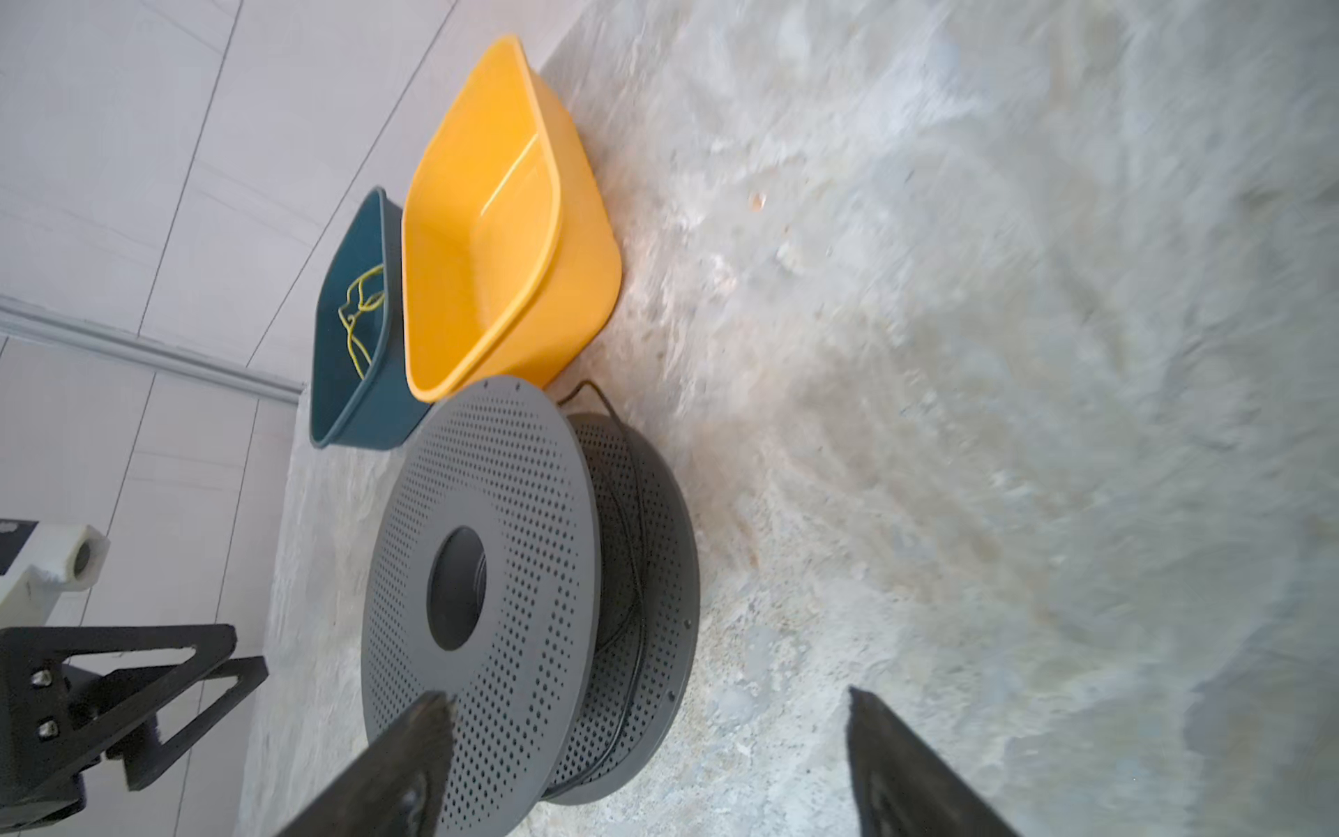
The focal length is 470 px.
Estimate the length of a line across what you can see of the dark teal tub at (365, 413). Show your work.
Physical size ~ 25.9 cm
Edge pixels: (368, 447), (377, 187)
Apparent size = sqrt((377 - 368)**2 + (447 - 187)**2) = 260 px
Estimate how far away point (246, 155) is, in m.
0.50
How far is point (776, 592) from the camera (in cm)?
19.4
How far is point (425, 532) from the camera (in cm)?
26.0
